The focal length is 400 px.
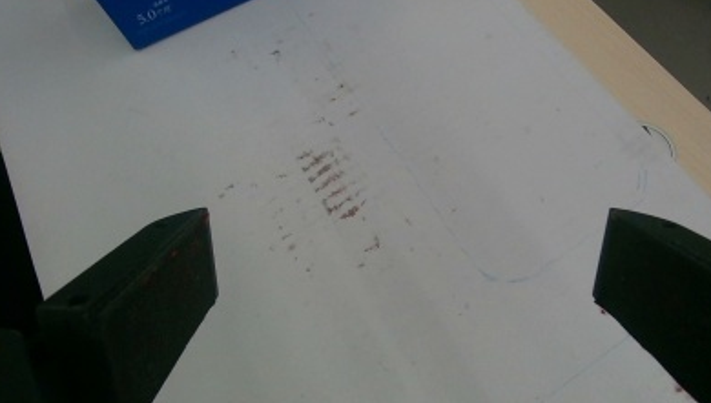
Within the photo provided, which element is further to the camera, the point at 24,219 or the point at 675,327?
the point at 24,219

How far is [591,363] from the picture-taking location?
0.282 meters

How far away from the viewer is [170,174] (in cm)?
34.5

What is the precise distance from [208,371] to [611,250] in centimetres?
28.3

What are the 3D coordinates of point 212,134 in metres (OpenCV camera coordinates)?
(-0.128, -0.061, 0.357)

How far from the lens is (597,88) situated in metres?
0.364

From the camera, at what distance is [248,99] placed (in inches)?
14.52

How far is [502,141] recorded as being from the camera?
34.6 centimetres

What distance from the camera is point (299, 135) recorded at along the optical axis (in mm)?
353

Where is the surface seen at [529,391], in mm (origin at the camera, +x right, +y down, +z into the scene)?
(124, 135, 277)

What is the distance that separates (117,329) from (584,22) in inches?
19.40

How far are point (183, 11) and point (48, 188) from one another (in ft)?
0.660

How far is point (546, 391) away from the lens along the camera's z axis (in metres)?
0.277

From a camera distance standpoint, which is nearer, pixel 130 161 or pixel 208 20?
pixel 130 161

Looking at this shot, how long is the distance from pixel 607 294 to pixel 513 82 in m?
0.320

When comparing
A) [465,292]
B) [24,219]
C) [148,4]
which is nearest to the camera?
[465,292]

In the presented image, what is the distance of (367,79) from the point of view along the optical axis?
0.373 meters

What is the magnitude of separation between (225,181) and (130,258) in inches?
10.97

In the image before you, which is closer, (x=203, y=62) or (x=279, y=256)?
(x=279, y=256)

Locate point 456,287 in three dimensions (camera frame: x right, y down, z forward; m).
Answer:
(0.078, 0.066, 0.304)

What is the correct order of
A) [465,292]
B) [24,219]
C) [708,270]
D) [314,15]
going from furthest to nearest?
[314,15], [24,219], [465,292], [708,270]

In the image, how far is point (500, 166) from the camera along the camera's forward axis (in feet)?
1.108

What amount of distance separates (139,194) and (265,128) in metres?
0.119
